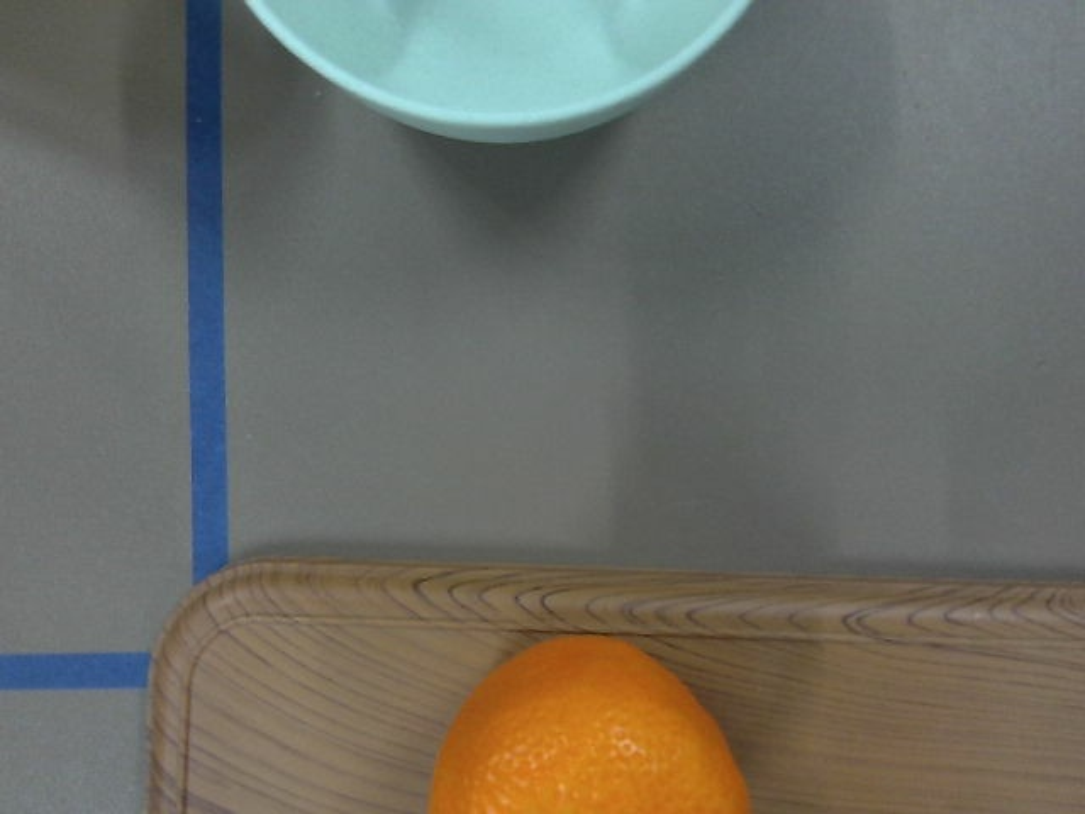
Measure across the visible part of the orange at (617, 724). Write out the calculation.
True span: about 6.1 cm
Edges: (451, 724), (716, 724)
Span in pixels = 716 - 451 = 265 px
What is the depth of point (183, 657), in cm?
20.7
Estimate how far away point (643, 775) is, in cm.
16.0
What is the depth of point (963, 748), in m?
0.20
